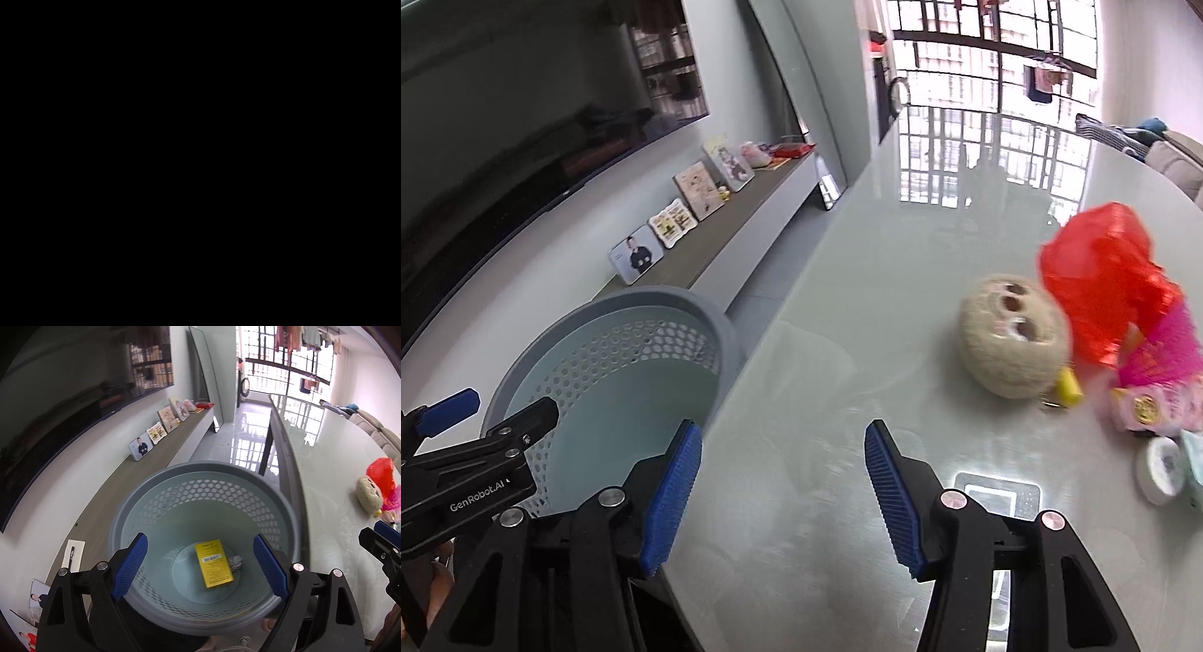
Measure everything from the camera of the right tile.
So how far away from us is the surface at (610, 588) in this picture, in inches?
1.7 inches
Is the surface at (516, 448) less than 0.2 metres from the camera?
Yes
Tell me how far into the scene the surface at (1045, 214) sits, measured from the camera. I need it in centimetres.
31.6 centimetres
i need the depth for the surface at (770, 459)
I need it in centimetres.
16.4 centimetres
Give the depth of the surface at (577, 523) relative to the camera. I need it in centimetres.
5.7 centimetres
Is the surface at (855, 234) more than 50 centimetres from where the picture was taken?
No
